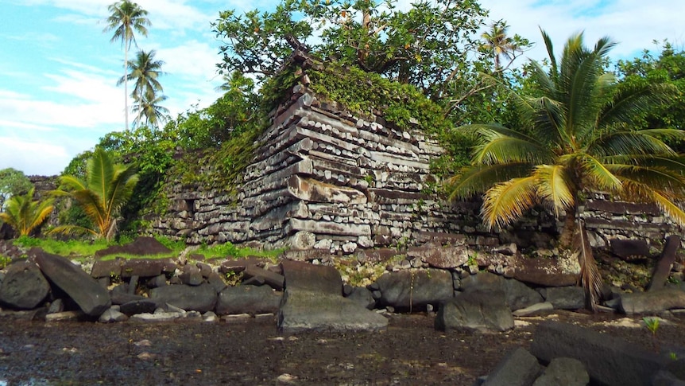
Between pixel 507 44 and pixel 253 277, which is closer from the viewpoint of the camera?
pixel 253 277

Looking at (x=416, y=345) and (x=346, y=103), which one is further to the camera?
(x=346, y=103)

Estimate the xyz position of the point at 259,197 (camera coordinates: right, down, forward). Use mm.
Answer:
(-1854, 106, 11203)

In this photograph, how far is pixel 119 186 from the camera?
1545 centimetres

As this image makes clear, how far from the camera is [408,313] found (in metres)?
9.38

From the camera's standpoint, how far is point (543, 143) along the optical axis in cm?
1099

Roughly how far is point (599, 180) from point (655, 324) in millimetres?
5173

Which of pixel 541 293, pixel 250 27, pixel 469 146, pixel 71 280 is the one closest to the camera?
pixel 71 280

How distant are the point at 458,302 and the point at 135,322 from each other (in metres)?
4.93

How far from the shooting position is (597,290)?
10492 millimetres

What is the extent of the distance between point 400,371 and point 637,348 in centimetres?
222

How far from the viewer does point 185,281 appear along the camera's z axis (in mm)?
8375

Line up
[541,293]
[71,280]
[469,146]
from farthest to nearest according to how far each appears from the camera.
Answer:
[469,146] → [541,293] → [71,280]

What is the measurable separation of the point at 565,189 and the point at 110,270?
27.1ft

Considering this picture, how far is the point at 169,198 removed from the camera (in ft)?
49.8

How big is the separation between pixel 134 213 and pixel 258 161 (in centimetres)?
704

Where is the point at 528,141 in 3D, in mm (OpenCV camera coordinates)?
(4149, -1150, 11172)

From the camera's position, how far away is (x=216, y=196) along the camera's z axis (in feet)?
43.8

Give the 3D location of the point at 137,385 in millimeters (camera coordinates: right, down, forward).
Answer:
(-1813, 1704, 4445)

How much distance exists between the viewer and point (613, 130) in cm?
1068

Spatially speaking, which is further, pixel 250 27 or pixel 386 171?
pixel 250 27

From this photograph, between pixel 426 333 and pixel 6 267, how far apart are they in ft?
22.6

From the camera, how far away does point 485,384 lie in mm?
4191
